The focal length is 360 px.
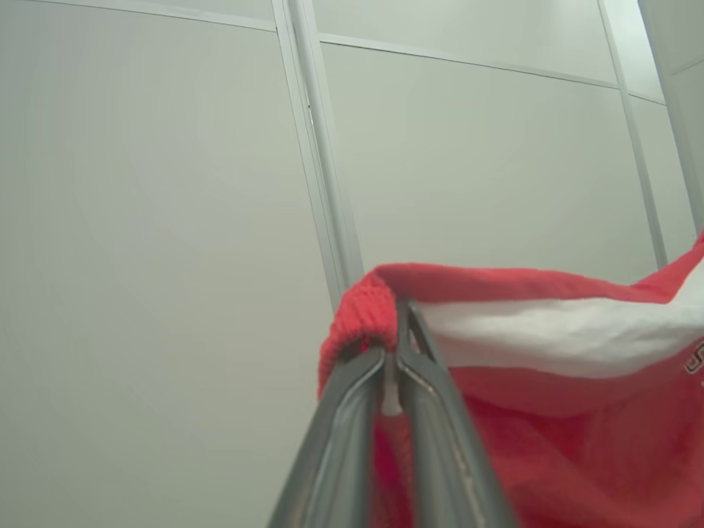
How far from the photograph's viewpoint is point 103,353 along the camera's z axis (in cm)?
47.1

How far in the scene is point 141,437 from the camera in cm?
47.0

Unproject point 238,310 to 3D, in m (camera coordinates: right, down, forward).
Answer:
(-0.161, 0.068, 0.542)

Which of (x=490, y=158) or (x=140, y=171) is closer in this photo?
(x=140, y=171)

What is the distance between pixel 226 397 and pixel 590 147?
1055mm

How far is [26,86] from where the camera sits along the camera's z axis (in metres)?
0.482

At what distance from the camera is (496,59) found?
817 mm

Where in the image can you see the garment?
(571, 410)

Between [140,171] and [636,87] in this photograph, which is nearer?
[140,171]

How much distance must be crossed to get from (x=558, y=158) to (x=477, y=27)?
370 millimetres

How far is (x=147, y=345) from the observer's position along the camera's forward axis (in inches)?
19.33

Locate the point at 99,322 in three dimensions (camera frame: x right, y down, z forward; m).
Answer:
(-0.310, 0.073, 0.475)

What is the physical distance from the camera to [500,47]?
2.713ft

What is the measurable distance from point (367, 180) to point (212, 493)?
537 mm

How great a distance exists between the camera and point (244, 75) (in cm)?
59.6

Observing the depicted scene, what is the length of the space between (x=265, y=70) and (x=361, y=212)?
27.5 centimetres

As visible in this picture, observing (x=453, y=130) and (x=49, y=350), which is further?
(x=453, y=130)

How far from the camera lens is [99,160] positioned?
19.79 inches
